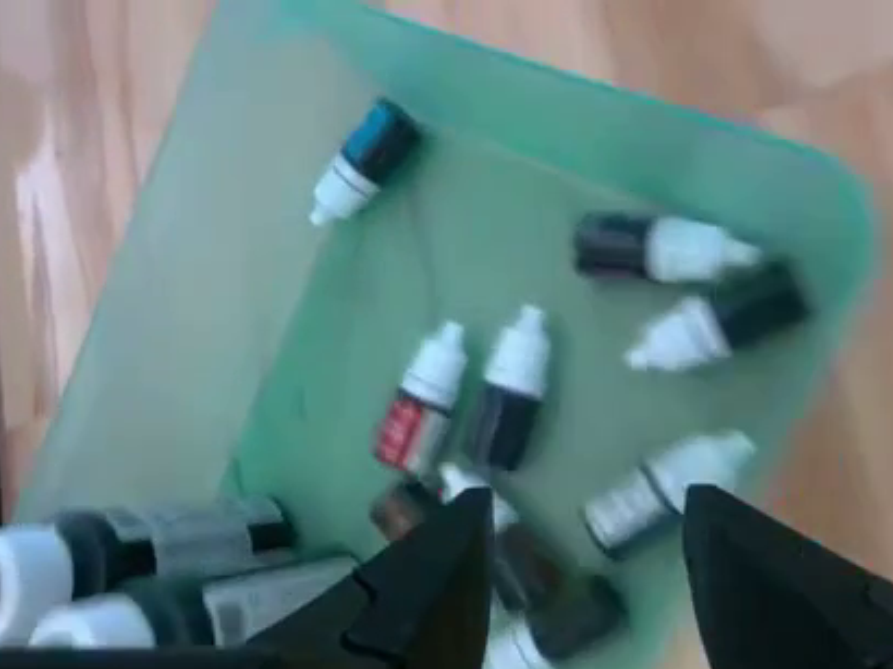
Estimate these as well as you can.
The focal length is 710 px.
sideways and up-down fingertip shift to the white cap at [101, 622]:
109 millimetres left and 48 millimetres down
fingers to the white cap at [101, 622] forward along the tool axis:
37 millimetres
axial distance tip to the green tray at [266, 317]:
156 millimetres
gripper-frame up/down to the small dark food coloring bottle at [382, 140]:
56 millimetres up
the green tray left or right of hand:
left
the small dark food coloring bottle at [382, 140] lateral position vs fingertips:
59 millimetres left
